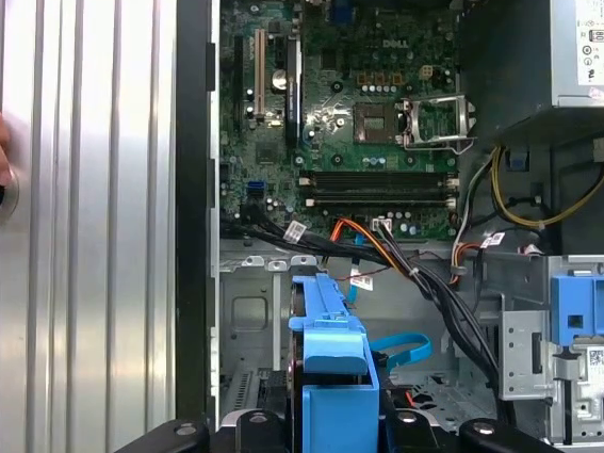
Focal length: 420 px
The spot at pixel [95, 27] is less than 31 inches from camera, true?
yes
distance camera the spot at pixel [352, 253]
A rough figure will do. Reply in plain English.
Along the camera's viewing axis, the spot at pixel [352, 253] is 15 inches out.
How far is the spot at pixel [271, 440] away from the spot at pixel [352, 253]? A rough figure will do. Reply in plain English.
The 3D distance between the spot at pixel [271, 440] and the spot at pixel [352, 253] comes to 11 inches.
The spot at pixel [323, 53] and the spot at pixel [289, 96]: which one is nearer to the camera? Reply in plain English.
Looking at the spot at pixel [323, 53] and the spot at pixel [289, 96], the camera sits closer to the spot at pixel [289, 96].
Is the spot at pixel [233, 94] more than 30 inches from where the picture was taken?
no
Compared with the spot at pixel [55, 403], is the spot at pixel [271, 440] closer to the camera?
yes
